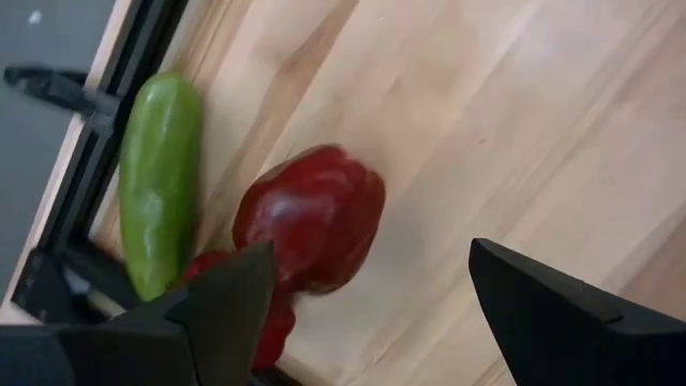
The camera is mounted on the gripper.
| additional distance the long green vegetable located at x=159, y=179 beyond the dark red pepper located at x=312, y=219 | 45 mm |
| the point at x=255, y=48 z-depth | 218 mm |
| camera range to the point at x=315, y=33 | 210 mm |
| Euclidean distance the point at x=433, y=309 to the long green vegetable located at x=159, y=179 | 197 mm |
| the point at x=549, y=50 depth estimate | 190 mm |
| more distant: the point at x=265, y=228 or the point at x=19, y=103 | the point at x=19, y=103 |
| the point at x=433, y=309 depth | 238 mm |
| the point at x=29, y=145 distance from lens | 256 mm |
